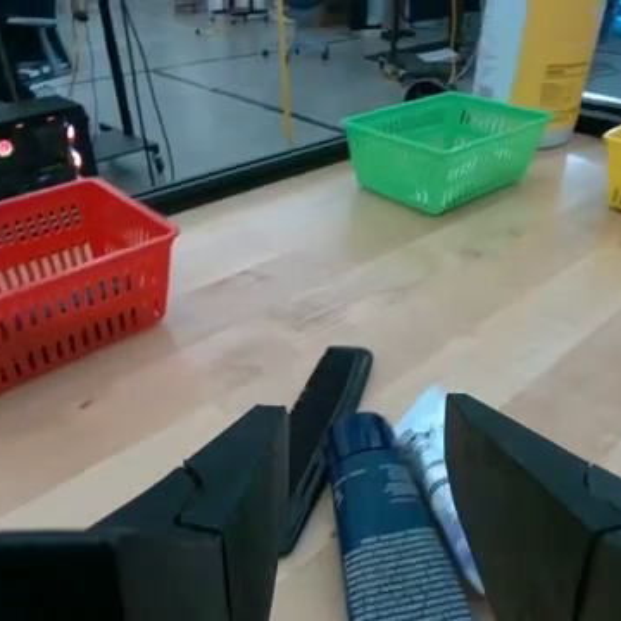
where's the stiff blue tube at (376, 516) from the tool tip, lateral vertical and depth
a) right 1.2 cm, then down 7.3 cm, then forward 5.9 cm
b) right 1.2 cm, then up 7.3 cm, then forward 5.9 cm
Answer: a
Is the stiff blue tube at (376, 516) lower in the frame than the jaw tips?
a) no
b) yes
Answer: b
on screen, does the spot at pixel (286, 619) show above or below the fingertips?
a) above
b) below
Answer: b
